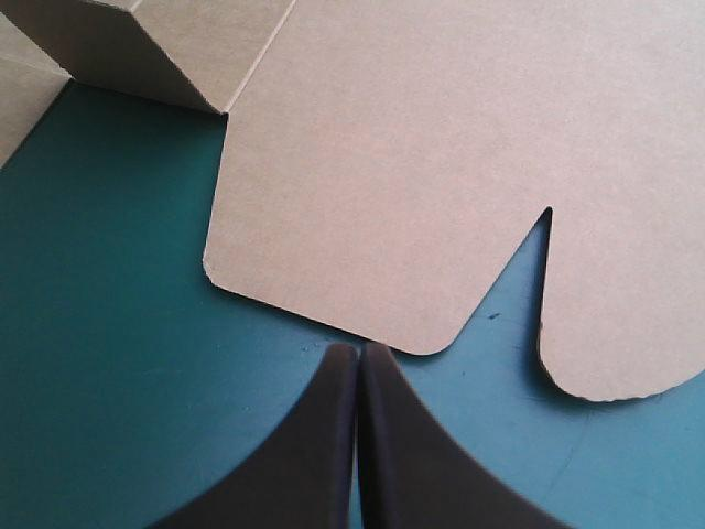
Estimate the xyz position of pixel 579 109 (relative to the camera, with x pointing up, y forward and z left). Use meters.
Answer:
(0.074, 0.314, -0.131)

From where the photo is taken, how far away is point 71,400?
23.8 centimetres

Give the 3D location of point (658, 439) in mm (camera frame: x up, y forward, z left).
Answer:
(-85, 232, -129)

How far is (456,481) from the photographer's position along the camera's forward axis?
0.07 m

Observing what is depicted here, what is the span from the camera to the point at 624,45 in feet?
1.12

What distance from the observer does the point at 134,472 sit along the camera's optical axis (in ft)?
0.74

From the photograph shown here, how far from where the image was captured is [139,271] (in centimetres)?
26.8

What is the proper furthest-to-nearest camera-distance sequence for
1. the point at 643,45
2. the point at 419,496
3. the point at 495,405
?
the point at 643,45 → the point at 495,405 → the point at 419,496

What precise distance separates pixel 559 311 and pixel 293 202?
13.8 centimetres

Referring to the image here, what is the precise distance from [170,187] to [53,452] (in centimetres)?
13.5

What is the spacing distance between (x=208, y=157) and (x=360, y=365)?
0.731ft

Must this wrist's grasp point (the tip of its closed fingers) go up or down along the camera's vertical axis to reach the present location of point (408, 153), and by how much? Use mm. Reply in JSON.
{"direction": "up", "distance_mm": 78}

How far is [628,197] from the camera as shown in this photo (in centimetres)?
28.6

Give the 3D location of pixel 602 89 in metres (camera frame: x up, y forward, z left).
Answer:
(0.088, 0.323, -0.147)

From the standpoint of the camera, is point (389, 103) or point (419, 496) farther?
point (389, 103)

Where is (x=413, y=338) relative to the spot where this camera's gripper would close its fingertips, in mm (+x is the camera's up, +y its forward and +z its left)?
(-13, 122, -27)

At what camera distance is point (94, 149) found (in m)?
0.30

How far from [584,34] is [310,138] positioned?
0.622 ft

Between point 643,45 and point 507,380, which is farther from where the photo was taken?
point 643,45

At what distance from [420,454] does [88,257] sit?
0.792ft

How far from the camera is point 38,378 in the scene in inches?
9.59

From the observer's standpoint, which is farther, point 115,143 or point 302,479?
point 115,143

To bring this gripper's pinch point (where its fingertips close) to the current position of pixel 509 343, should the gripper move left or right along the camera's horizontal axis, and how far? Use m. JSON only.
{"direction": "right", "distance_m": 0.071}

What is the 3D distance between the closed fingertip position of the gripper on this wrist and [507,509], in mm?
61

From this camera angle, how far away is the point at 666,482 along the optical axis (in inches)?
8.80

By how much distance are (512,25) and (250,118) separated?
178 mm

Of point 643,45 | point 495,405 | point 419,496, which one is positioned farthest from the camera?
point 643,45
